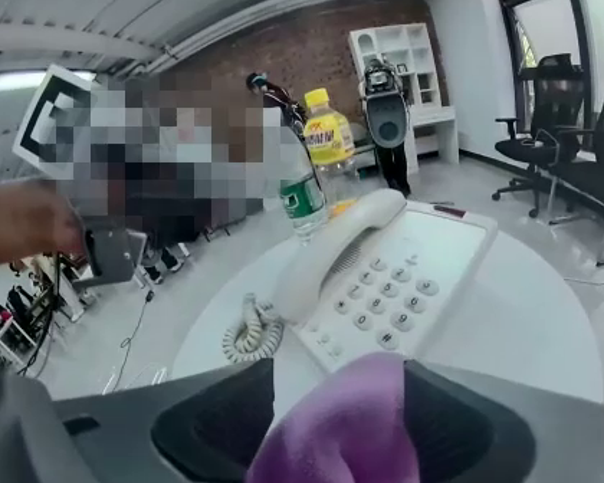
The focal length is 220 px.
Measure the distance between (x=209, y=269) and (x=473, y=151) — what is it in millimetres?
3577

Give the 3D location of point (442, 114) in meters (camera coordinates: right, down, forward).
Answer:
(1.637, -1.601, 2.120)

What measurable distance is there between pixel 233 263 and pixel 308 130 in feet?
6.386

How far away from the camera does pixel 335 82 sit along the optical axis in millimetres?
2662

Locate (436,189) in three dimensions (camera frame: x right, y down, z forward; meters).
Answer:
(1.335, -0.557, 1.913)

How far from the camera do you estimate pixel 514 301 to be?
0.144m

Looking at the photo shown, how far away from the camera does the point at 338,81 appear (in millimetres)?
2645

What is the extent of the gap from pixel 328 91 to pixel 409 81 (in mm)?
1120

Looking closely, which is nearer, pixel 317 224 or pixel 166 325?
pixel 317 224

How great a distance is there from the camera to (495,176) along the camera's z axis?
173.4 cm

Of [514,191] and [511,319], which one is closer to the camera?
[511,319]

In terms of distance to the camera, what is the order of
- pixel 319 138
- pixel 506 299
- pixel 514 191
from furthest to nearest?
pixel 514 191 → pixel 319 138 → pixel 506 299

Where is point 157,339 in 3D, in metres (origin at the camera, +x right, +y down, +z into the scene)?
(-1.165, 0.744, 1.496)

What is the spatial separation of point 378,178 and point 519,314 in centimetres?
282.0

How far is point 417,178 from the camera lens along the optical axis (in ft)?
7.521

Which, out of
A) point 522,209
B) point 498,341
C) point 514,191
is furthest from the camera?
point 514,191

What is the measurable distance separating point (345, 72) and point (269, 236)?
8.086ft

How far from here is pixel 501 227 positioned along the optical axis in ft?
3.667

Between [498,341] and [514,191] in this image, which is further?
[514,191]

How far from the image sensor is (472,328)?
0.484ft

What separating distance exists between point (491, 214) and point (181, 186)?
1.868m

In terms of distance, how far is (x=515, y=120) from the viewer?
3.677ft

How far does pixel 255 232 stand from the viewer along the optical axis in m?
2.583
